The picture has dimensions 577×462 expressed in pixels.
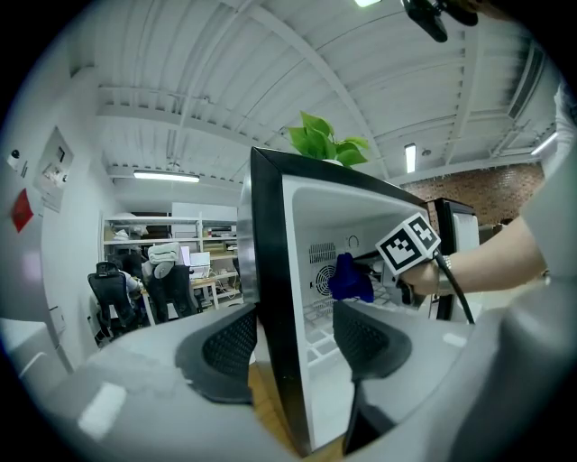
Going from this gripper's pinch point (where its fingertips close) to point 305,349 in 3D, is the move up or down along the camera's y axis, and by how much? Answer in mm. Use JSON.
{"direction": "down", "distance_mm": 37}

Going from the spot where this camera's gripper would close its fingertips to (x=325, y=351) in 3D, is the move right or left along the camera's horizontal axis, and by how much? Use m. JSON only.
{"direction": "right", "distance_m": 0.034}

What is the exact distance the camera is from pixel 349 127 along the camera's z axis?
5.779 feet

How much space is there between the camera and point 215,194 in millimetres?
3277

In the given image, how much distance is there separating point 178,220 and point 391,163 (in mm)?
4969

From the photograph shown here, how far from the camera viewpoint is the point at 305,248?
0.335 metres

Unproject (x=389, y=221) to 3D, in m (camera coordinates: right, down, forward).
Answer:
(0.271, -0.037, 0.337)

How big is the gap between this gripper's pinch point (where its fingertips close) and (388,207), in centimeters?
18.4

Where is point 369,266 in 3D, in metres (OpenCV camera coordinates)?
(0.158, 0.067, 0.261)

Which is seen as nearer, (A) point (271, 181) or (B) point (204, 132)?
(A) point (271, 181)

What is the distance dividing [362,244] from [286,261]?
1.339 feet

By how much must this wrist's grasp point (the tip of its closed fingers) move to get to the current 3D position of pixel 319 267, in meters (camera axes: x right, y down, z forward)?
(0.059, 0.032, 0.232)

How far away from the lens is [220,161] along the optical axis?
2377 millimetres

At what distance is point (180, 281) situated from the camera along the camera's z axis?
1.108 m

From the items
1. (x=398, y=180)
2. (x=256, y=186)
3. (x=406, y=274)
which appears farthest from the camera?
(x=398, y=180)

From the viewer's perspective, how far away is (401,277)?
0.634ft

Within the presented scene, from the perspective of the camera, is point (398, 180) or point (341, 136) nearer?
point (341, 136)

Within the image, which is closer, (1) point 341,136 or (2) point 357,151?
(2) point 357,151

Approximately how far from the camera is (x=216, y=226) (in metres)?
2.967

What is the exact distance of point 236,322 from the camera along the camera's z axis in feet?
0.196

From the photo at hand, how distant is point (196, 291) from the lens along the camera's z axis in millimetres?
1489

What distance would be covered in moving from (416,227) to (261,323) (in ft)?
0.811

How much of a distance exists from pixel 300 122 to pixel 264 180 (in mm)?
2290

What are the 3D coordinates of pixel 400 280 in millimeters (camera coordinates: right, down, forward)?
(189, 80, 197)

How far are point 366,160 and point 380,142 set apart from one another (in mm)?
2757

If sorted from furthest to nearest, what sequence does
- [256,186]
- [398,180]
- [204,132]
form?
[398,180] > [204,132] > [256,186]

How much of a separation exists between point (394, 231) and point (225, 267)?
3.365 metres
